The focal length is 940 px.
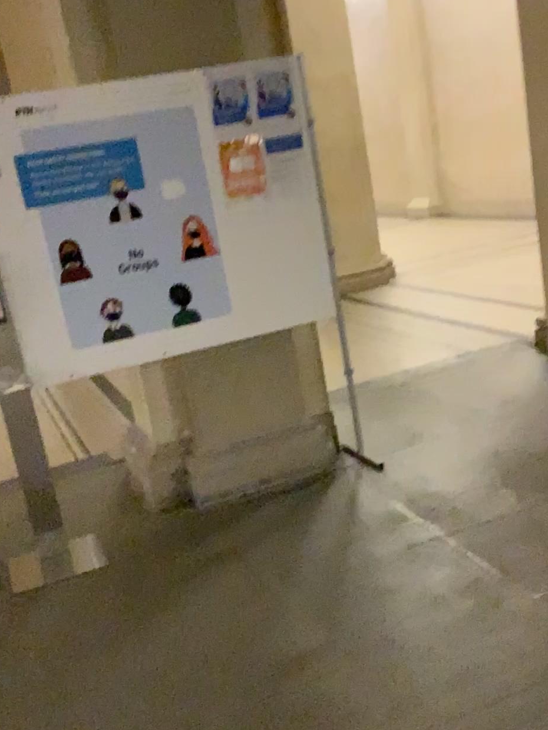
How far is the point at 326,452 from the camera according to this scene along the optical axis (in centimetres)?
465

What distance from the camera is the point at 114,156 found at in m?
4.01

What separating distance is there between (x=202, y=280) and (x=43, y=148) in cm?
88

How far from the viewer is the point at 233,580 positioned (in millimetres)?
3605

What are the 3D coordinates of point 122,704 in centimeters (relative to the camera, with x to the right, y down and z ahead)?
(-47, 105, 289)

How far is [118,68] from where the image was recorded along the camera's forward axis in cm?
403

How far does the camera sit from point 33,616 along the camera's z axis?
3578 millimetres

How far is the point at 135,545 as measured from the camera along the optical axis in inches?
162

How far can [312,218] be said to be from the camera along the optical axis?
4.41 meters

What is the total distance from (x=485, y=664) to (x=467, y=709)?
0.71 ft

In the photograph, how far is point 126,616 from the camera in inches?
136

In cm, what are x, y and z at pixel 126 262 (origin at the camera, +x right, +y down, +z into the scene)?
(-64, -45, 411)

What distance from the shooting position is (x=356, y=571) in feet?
11.4

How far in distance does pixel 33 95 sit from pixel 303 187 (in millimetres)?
1252

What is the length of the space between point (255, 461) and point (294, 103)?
66.3 inches

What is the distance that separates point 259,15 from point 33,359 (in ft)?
6.21

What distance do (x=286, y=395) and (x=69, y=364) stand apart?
1074 millimetres

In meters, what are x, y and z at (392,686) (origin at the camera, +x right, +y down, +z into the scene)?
(0.35, 0.94, 2.72)
